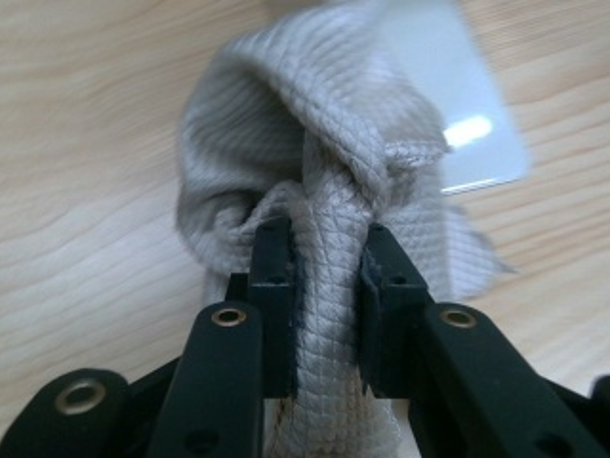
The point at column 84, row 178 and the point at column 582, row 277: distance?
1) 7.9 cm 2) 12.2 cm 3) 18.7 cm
3

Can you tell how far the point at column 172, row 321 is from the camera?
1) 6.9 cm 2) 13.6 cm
2

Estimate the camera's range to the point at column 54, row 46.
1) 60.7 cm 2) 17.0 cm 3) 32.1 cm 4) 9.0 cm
2

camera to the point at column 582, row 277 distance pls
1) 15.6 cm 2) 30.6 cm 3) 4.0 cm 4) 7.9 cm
1

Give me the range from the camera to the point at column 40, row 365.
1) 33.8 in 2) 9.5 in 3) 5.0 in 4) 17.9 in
3

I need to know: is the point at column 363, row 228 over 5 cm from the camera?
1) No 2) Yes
2

